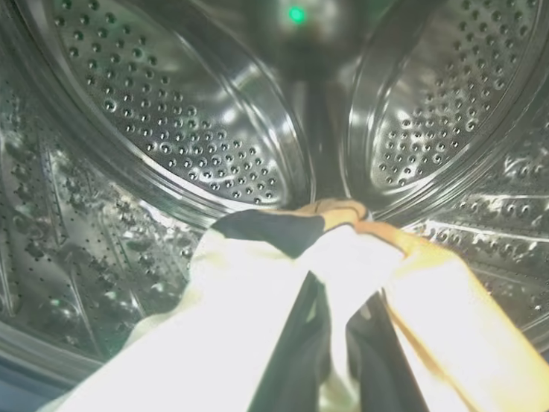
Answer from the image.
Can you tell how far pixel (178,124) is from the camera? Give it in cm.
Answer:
40.0 centimeters.
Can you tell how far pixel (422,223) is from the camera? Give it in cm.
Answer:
40.8 centimeters.
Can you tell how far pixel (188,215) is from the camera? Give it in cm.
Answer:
43.3 centimeters.
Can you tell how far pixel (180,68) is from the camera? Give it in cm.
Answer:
37.2 centimeters.
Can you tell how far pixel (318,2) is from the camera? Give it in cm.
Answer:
31.3 centimeters.
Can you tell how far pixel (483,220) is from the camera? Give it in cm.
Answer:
35.2 centimeters.
